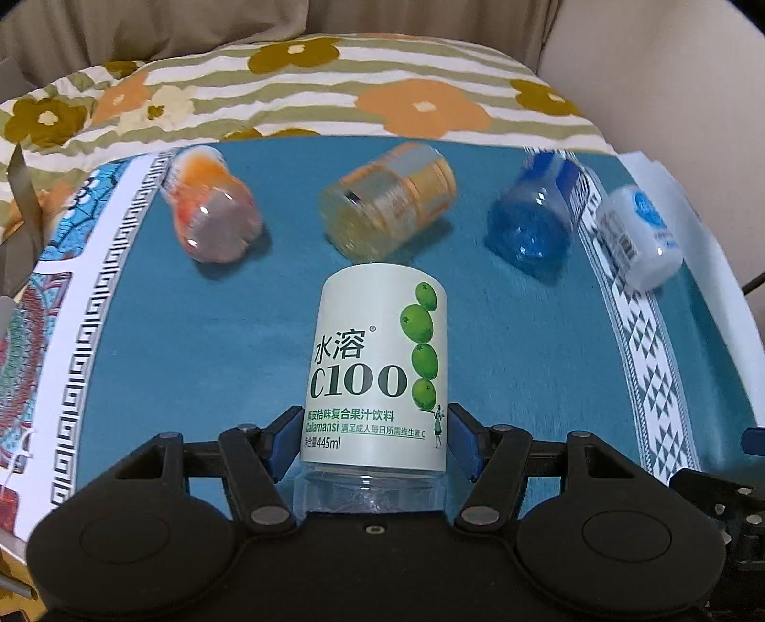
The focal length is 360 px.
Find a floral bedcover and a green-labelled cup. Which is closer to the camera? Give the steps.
Floral bedcover: pixel (287, 91), depth: about 68.3 cm
Green-labelled cup: pixel (377, 368), depth: about 12.5 cm
Comparison: 12.5 < 68.3
Answer: green-labelled cup
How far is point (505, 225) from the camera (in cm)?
23.3
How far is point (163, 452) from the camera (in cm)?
8.3
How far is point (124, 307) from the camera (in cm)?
22.1
